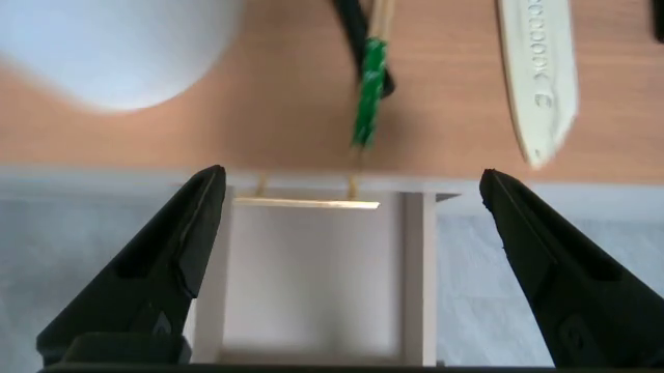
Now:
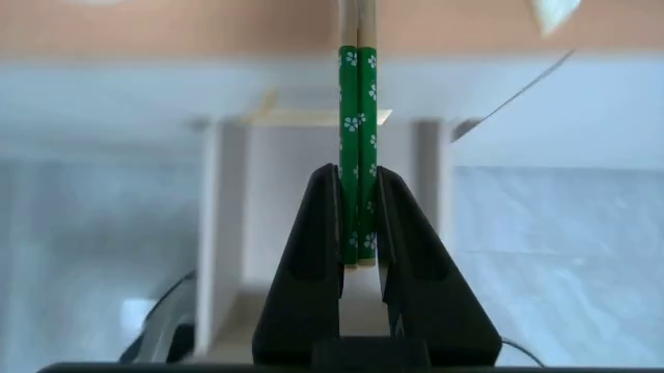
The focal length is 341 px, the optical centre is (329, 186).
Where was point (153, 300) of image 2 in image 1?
hidden
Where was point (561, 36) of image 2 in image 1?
[545, 169]
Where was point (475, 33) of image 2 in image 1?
[468, 164]
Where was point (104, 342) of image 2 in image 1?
out of view
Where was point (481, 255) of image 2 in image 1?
[461, 301]
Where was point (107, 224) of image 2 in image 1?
[76, 267]
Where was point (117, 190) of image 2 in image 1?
[89, 231]
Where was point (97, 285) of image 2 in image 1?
hidden
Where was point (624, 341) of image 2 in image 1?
out of view
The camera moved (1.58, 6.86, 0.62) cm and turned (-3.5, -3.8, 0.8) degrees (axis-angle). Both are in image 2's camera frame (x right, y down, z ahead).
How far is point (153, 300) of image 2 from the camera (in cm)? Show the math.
Match in image 1: hidden, so can't triangulate
Depth by eye ≈ 103.4 cm
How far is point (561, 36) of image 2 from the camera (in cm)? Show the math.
Match in image 1: (545, 169)
Lens distortion: small
Without the rotation = (545, 169) rotated by (3.5, 3.8, -0.8) degrees = (579, 143)
Disparity in y = 143 − 36 = 107 px
Pixels from centre = 143 − 186 = -43 px
Depth = (focal length × move down − pixels from centre × move ahead) ÷ disparity = (341 × 6.86 − (-43) × 0.62) ÷ 107 = (2339.26 − (-26.66)) ÷ 107 = 2365.92 ÷ 107 = 22.1 cm
